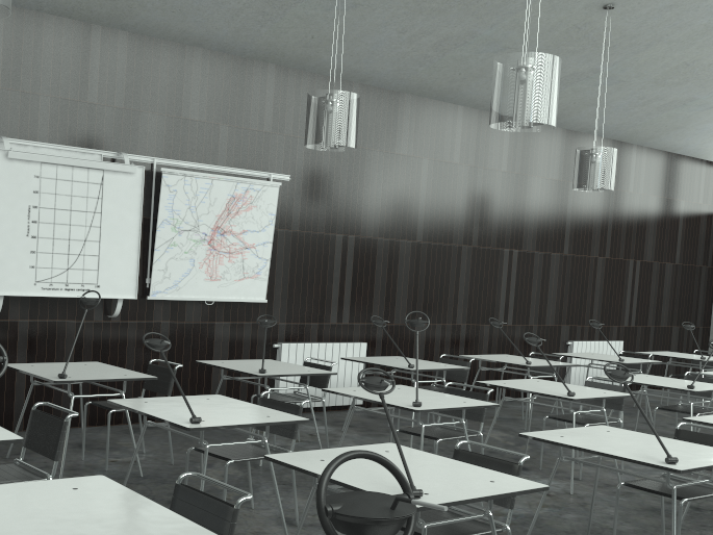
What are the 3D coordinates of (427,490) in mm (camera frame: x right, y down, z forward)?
(252, 795, 3258)

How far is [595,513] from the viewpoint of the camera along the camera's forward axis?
18.7ft

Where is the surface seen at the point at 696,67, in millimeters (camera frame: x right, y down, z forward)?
(3580, -2103, 9907)

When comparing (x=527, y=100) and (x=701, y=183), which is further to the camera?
(x=701, y=183)

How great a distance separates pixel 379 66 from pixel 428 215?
1752 mm

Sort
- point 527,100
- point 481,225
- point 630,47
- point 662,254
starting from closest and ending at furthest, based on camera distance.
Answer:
point 527,100 < point 630,47 < point 481,225 < point 662,254

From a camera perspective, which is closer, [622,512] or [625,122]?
[622,512]

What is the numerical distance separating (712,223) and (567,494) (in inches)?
332

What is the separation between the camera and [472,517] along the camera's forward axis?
11.2 ft

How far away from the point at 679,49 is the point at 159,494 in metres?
6.88

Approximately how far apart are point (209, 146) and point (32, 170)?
170 cm

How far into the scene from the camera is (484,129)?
10.3 m

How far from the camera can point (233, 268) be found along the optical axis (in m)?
8.20

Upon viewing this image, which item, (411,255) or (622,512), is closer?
(622,512)

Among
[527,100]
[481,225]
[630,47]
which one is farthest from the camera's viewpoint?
[481,225]

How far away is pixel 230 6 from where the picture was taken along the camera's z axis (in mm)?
7477

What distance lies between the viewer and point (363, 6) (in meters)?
7.76

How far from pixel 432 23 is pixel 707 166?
668 centimetres

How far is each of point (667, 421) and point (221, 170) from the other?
214 inches

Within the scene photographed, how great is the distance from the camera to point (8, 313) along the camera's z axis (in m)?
7.04

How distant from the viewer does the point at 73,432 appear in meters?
7.24

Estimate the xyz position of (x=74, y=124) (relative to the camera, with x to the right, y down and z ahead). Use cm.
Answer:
(-224, -113, 734)

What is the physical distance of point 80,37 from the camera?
737 cm
